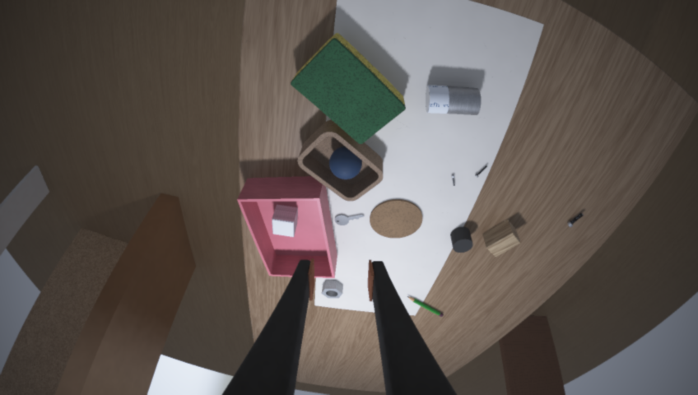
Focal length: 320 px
**Question:** How far away does the key at (346, 219) sit from the point where this was shot? Roughly is fine. Reply in plain English.
**Answer:** The image puts the key at (346, 219) at a depth of 20 inches.

**Question:** Figure out whether the ball at (345, 163) or the sponge at (349, 90) is nearer the camera. Reply in plain English.
**Answer:** Looking at the sponge at (349, 90) and the ball at (345, 163), the camera sits closer to the sponge.

**Question:** How far does the tray at (322, 156) lie from the point of view of this shot? Roughly is fine. Reply in plain English.
**Answer:** The depth of the tray at (322, 156) is 17 inches.

**Question:** Taking depth into account, what's the distance between the cube at (285, 220) and the tray at (322, 156)? Roughly is fine. Reply in plain English.
**Answer:** The straight-line distance between the cube at (285, 220) and the tray at (322, 156) is 5 inches.

